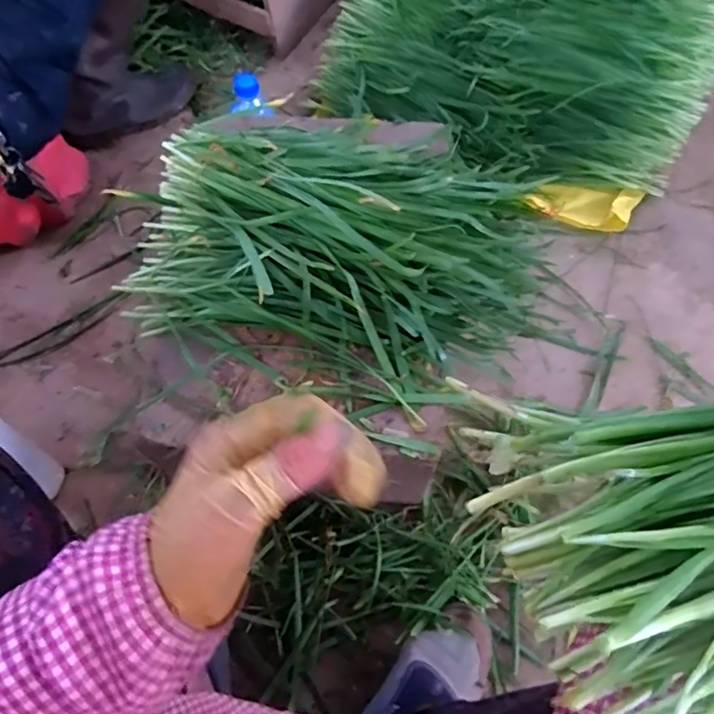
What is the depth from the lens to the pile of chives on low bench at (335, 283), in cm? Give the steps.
Opposite edges: (159, 195), (533, 319)
Actual size parallel to the image plane ~ 39.4 cm
Size in pixels = sqrt((533 - 159)**2 + (319 - 195)**2) = 394 px
Focal length ~ 560 px
Depth = focal length * actual size / size in pixels = 560 * 39.4 / 394 = 56.0 cm
